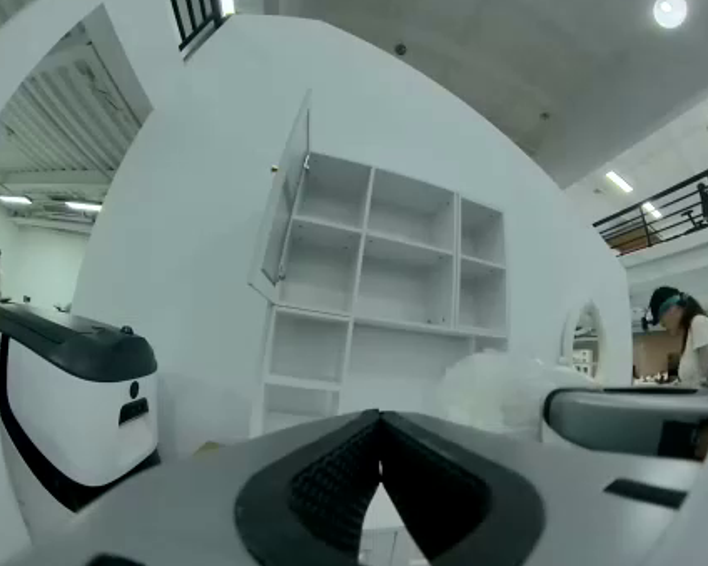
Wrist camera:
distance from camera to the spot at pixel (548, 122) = 367 centimeters
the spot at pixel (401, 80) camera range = 161 centimeters
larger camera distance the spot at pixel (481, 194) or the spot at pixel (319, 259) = the spot at pixel (481, 194)
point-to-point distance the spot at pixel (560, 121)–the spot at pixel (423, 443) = 631 centimeters
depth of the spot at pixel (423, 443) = 8 centimeters
